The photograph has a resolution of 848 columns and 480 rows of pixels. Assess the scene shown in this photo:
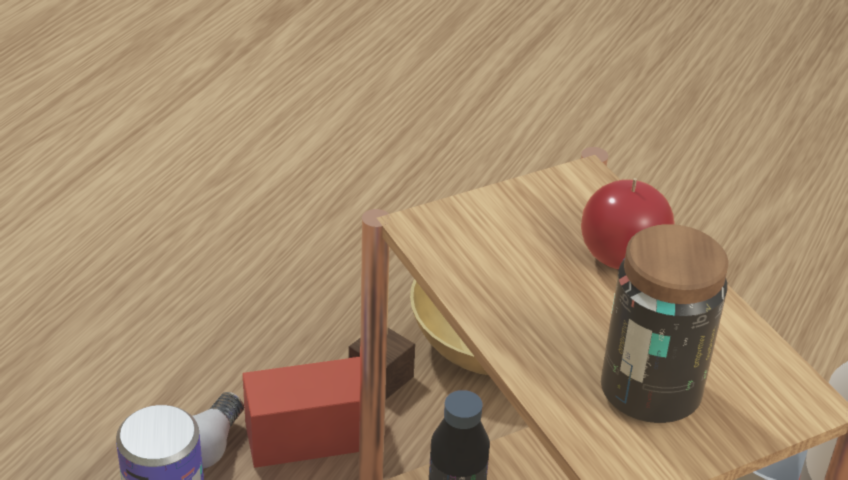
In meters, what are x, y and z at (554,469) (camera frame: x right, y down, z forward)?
(0.117, 0.205, 1.259)

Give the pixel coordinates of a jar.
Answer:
(664, 323)

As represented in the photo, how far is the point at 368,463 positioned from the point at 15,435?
0.333 meters

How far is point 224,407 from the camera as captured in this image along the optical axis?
1271mm

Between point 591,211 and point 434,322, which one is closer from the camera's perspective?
point 591,211

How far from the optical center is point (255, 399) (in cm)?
123.5

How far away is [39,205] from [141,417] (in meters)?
0.483

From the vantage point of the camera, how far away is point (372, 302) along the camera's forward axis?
1.087 m

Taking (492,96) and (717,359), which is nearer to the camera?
(717,359)

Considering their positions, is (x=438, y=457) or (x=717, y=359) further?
(x=438, y=457)

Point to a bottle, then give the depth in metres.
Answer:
(460, 440), 1.117 metres

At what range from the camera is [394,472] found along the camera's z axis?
1263 millimetres

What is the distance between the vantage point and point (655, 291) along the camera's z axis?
827 mm

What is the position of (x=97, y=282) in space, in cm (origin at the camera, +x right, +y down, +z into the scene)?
(-33.5, 4.4, 144.7)

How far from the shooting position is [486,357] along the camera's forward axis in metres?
0.936

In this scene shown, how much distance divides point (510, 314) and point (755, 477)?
0.329 metres

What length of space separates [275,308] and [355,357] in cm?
17.5

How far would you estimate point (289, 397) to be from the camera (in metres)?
1.238

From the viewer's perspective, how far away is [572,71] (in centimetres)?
179.7
